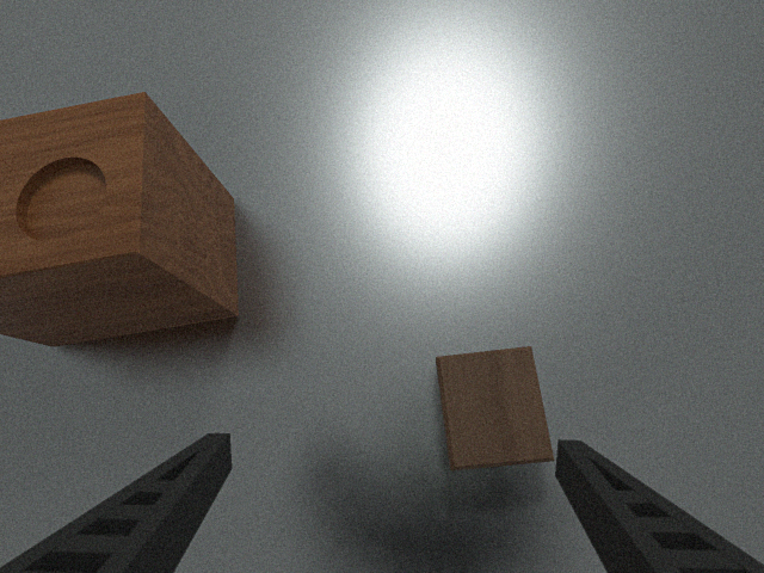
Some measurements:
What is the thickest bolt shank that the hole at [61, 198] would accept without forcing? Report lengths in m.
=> 0.024 m
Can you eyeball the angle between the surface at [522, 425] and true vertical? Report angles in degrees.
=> 90°
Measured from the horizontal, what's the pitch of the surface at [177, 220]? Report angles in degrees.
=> 90°
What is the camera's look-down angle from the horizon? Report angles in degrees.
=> 71°
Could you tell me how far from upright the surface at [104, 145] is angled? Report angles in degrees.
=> 90°
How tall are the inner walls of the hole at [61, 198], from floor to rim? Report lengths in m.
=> 0.003 m
